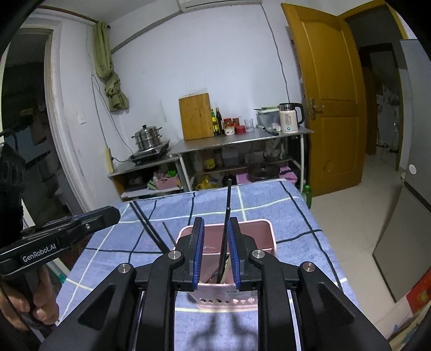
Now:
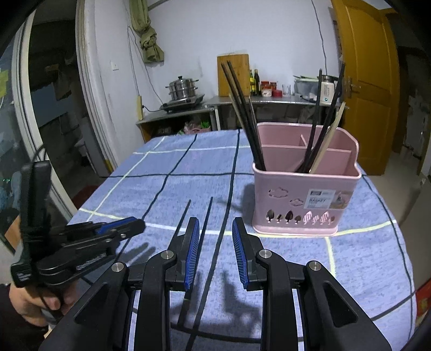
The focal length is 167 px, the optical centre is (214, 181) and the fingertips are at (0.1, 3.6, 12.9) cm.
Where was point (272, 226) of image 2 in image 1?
[209, 305]
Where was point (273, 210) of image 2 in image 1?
[203, 298]
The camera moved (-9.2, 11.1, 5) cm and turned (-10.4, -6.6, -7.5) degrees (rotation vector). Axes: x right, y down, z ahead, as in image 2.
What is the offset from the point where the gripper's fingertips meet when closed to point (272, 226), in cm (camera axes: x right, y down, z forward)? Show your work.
Same point in image 1: (209, 305)
Lens distortion: too large to triangulate
Estimated depth ~ 23.0 cm
Right of the camera ~ 8.7 cm
Down from the camera ~ 6.6 cm
From the fingertips = (right, down, depth) - fingertips = (8.7, 6.6, 23.0) - (0.1, 3.6, 12.9) = (8.6, 3.0, 10.1) cm
Would the fingertips close on that exact spot? no
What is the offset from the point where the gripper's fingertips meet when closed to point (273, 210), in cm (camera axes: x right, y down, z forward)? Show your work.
Same point in image 1: (203, 298)
Lens distortion: too large to triangulate
Estimated depth ~ 21.3 cm
Right of the camera ~ 8.0 cm
Down from the camera ~ 3.8 cm
From the fingertips = (right, down, depth) - fingertips = (8.0, 3.8, 21.3) - (0.1, 3.6, 12.9) = (7.9, 0.2, 8.4) cm
Would the fingertips close on that exact spot? no
